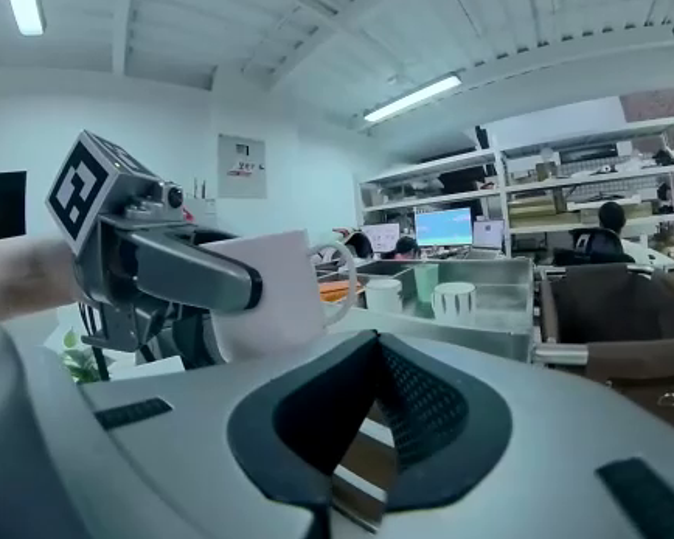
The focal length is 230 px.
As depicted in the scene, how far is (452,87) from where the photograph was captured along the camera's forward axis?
6.504 ft

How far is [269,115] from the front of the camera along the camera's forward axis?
2095 millimetres

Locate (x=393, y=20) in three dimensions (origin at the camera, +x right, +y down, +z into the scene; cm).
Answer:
(39.4, -199.9, 120.0)

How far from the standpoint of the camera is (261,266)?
141 millimetres

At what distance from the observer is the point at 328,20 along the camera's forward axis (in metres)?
1.043

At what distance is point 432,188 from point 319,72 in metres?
2.860

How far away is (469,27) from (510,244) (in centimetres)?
214.4

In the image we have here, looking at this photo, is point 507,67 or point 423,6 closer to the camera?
point 423,6

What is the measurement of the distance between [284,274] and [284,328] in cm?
3.5

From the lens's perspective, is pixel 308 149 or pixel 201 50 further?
pixel 308 149

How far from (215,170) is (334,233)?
1340 mm

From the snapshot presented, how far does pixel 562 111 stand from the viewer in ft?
7.569

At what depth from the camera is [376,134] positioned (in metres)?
3.385

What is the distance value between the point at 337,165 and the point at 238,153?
1.503 meters

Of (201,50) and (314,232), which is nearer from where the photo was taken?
(201,50)

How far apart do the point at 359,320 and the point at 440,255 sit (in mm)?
1929

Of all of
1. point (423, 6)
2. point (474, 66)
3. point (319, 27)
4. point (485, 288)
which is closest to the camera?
point (485, 288)

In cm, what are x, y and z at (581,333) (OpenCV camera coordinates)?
(62.5, 21.1, 43.1)

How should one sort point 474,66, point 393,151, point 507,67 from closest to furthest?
point 507,67
point 474,66
point 393,151

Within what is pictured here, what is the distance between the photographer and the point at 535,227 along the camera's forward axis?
5.561ft

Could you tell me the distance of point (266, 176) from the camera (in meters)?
2.188

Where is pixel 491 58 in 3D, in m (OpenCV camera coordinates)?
(1.591, -2.172, 1.480)

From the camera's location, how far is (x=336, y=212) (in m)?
3.121
